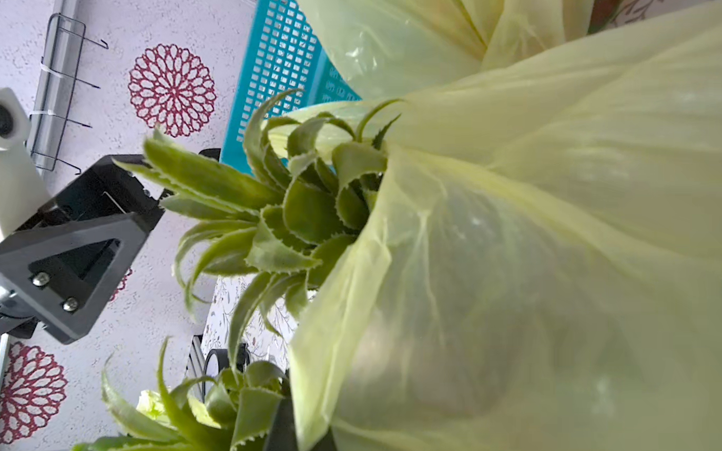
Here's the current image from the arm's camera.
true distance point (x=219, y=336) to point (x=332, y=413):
66.3 cm
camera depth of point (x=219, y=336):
66.3 cm
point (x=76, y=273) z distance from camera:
17.5 cm
